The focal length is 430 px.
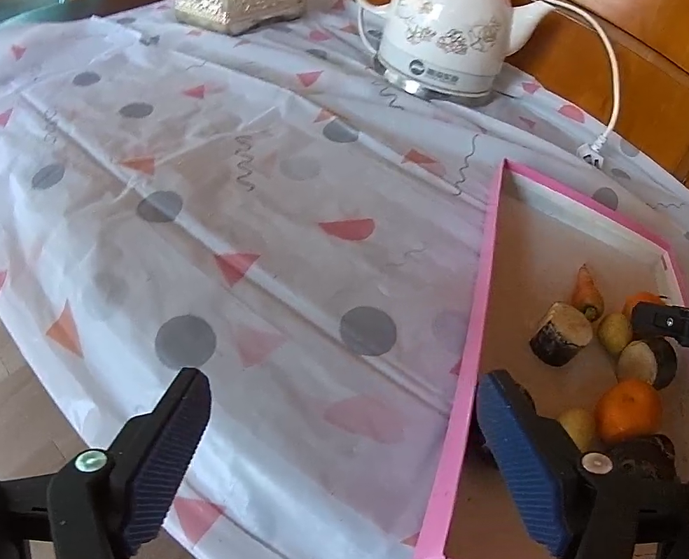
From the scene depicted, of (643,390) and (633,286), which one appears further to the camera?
(633,286)

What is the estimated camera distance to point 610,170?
446mm

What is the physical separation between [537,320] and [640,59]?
419 millimetres

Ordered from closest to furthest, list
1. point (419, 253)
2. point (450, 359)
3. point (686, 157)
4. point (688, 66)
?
point (450, 359) → point (419, 253) → point (688, 66) → point (686, 157)

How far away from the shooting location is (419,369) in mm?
215

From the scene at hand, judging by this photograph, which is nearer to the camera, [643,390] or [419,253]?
[643,390]

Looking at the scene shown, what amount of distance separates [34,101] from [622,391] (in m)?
0.517

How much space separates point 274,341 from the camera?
0.684 feet

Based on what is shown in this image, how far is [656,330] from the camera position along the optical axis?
0.211 m

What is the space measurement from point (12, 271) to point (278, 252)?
0.574 ft

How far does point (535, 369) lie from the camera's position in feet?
0.743

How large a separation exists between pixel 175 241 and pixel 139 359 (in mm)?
76

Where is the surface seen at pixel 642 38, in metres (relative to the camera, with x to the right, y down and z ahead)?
(0.375, -0.295, 0.378)

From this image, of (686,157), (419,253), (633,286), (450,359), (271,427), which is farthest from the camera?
(686,157)

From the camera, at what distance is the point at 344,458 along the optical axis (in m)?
0.178

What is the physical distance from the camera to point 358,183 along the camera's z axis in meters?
0.311

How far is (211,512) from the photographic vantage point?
0.547 feet

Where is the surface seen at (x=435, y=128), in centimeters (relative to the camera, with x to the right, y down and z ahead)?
(8.4, -13.7, 37.0)

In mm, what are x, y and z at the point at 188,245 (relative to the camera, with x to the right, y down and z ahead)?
(-90, -19, 237)

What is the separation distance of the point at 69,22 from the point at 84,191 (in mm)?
416

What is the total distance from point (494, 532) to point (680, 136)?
539 millimetres

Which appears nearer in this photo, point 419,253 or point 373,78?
point 419,253

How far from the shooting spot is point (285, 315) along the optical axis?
22.0 cm
